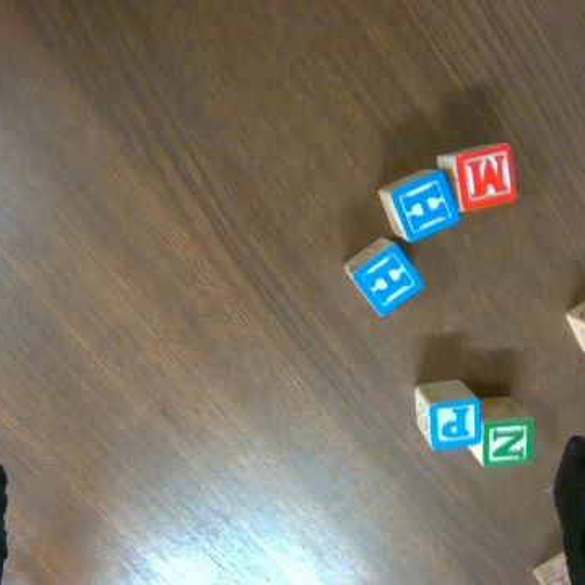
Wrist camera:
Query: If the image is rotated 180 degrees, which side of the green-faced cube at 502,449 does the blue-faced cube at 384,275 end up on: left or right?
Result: Right
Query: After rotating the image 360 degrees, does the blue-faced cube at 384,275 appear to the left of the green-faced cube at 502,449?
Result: Yes
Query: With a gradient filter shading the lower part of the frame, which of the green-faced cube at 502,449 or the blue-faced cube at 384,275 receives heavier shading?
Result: The green-faced cube
